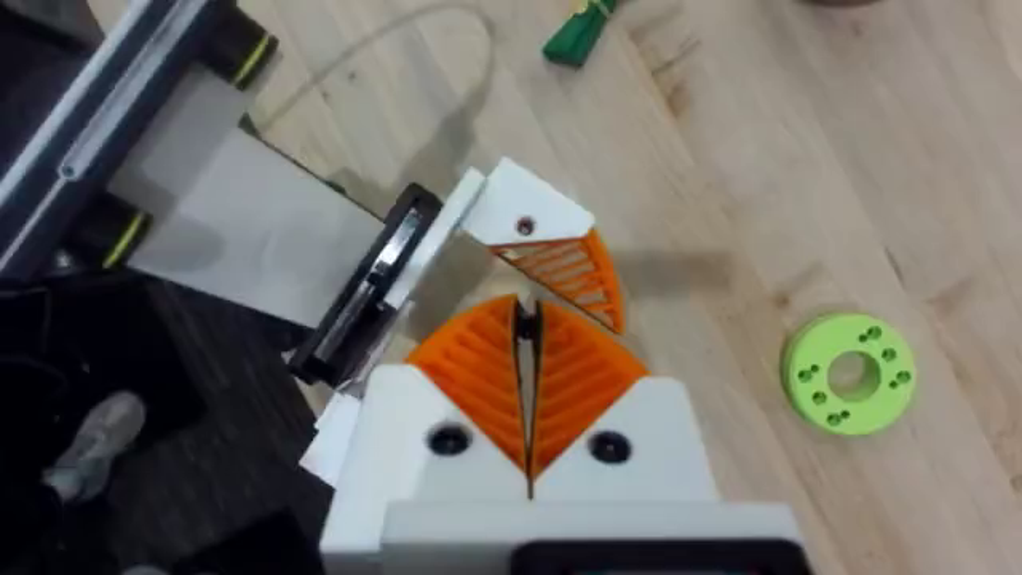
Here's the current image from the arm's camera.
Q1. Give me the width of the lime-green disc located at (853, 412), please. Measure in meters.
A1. 0.090 meters

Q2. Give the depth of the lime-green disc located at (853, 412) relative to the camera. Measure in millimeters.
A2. 425 millimeters

